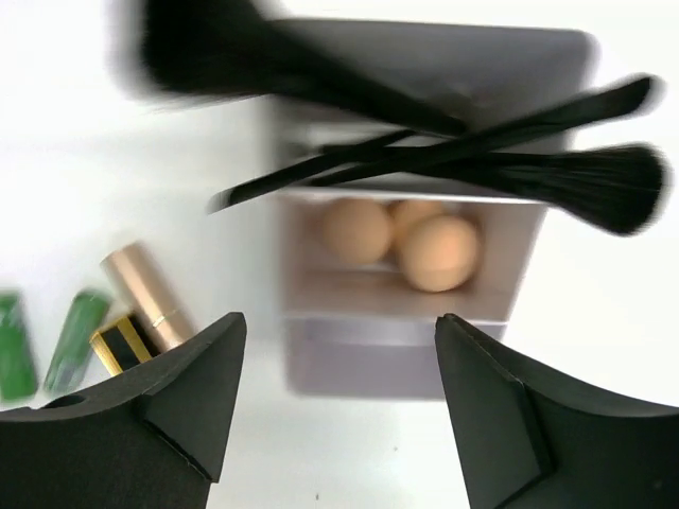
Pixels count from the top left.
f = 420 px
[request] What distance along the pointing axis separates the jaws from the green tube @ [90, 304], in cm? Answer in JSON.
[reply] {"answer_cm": 6.4}
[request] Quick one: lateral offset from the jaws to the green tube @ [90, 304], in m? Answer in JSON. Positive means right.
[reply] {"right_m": -0.152}
